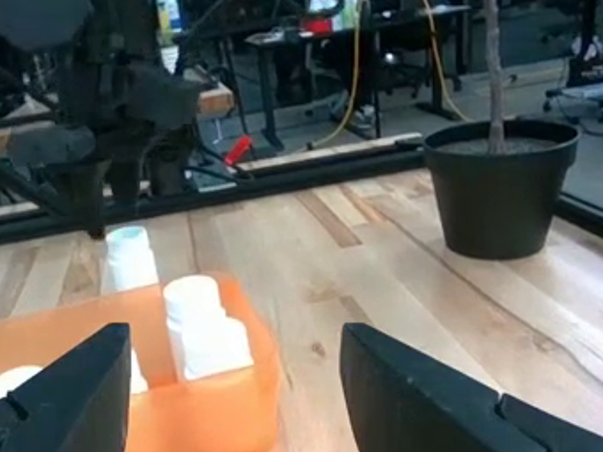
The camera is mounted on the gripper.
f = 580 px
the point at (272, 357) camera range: 30.4 centimetres
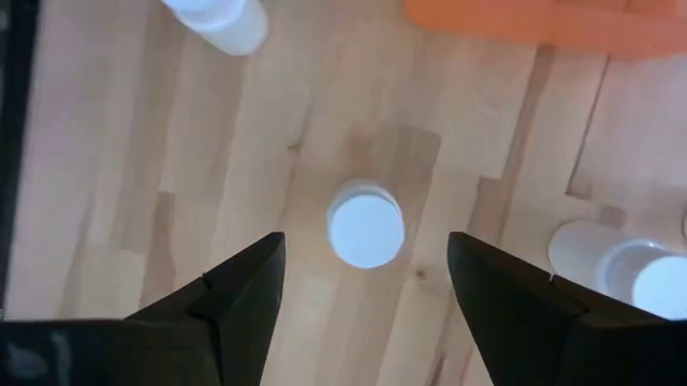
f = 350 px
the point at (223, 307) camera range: 6.4 centimetres
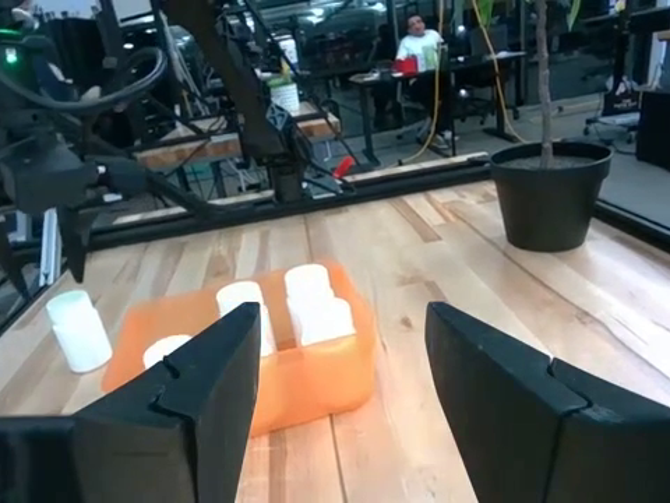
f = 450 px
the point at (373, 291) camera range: 49.2 centimetres
